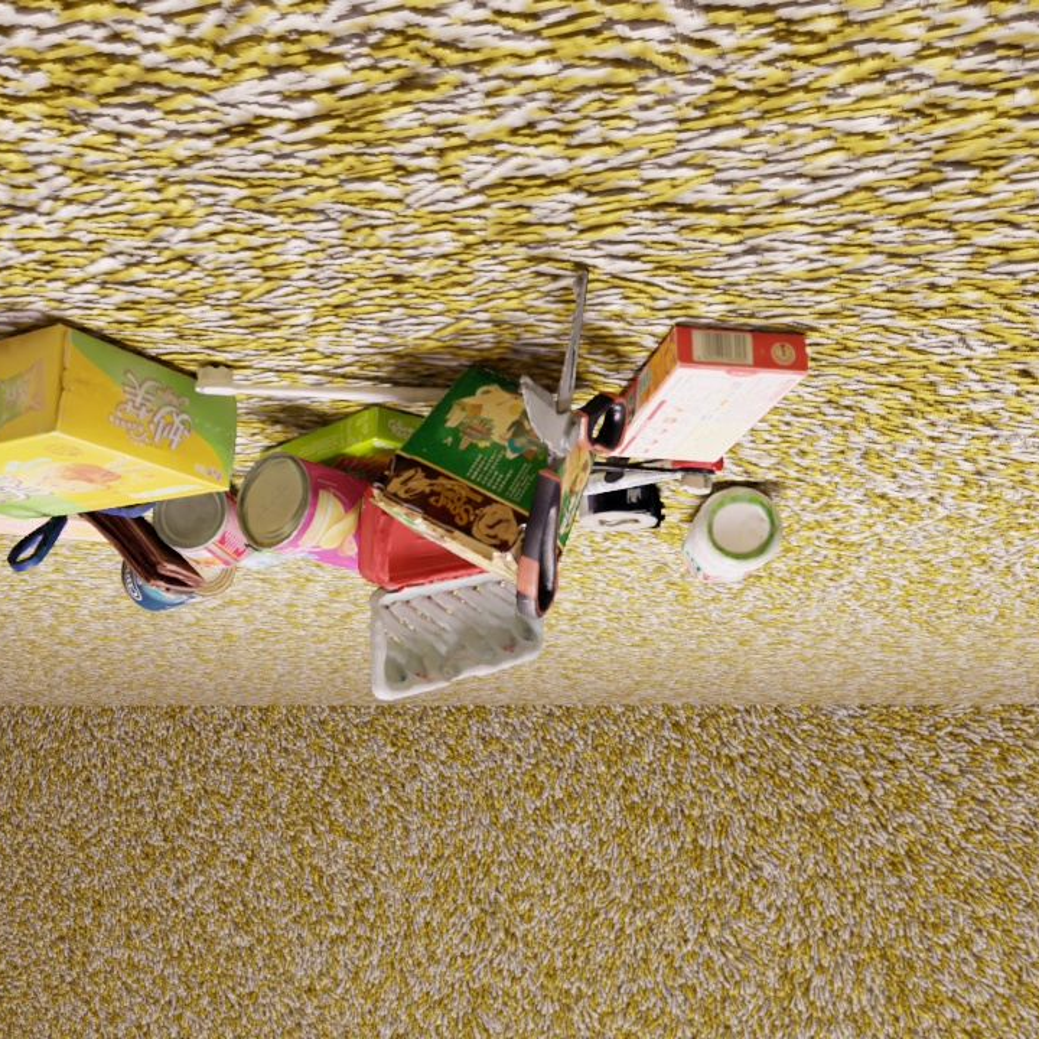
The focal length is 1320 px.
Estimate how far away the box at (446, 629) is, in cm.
98.0
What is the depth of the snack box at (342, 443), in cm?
97.6
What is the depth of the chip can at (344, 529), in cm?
97.9
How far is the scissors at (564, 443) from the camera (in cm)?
73.1
